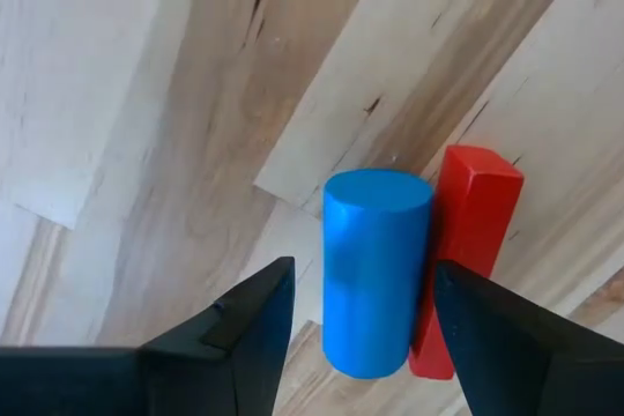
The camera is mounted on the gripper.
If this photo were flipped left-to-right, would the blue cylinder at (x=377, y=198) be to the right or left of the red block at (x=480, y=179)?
Right.

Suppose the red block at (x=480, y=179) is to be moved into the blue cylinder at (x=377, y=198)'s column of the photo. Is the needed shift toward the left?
Yes.

